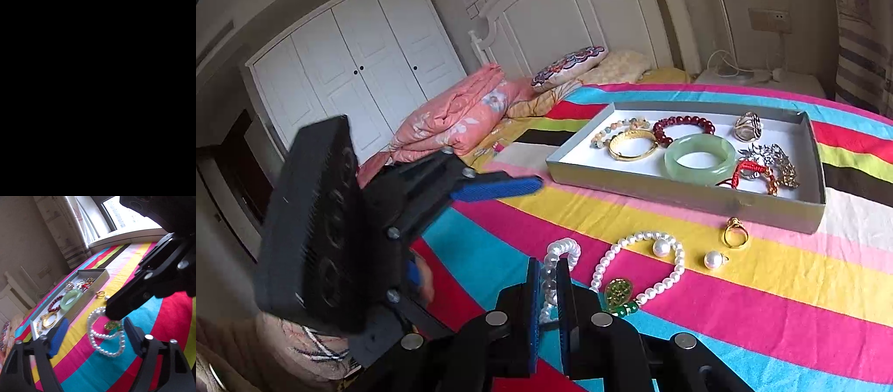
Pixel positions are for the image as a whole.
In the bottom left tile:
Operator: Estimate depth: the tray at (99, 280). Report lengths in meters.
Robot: 0.257 meters
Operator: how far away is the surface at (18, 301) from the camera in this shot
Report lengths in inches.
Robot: 31.3 inches
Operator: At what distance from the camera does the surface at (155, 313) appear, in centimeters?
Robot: 13.8 centimeters
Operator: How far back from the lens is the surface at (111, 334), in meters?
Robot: 0.151 meters
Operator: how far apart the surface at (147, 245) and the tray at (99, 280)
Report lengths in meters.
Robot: 0.321 meters
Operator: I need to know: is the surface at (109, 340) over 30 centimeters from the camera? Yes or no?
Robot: no
